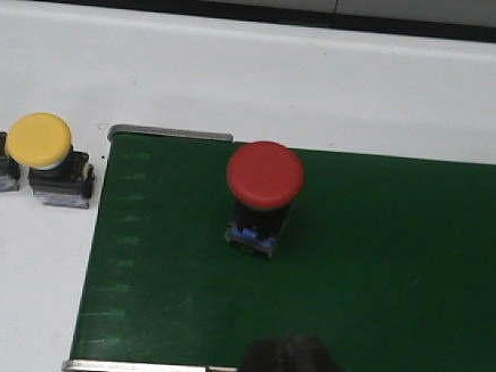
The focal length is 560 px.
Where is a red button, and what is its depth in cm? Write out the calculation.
Pixel: (263, 170)
Edges: (227, 175), (302, 175)
Apparent size = 302 - 227 = 75 px
True size ~ 3.9 cm
Depth = focal length * true size / apparent size = 560 * 3.9 / 75 = 29.1 cm
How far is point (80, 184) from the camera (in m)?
0.38
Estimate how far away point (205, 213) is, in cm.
35.0
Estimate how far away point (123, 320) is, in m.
0.32
